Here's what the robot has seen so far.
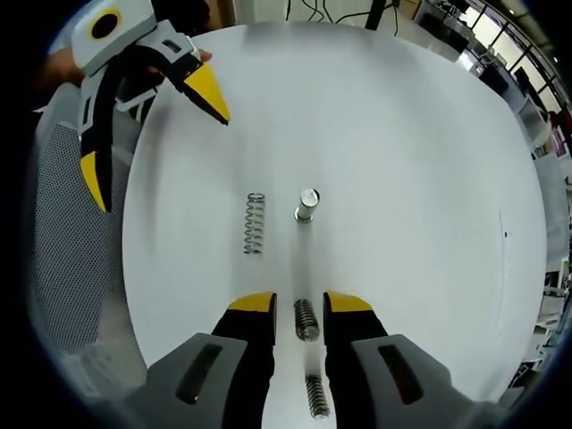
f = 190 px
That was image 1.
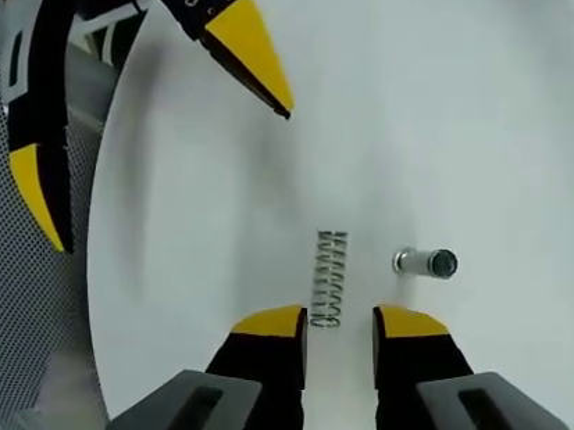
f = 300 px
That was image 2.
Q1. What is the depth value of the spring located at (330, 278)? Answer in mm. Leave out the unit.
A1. 155

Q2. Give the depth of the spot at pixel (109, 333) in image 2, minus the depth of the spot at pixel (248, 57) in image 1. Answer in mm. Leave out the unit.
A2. -46

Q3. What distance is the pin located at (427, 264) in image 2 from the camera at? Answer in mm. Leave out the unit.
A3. 99

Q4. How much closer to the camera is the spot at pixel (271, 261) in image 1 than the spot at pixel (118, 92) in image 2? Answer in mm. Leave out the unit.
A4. 41

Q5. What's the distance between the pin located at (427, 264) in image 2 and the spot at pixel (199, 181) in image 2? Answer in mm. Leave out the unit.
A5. 135

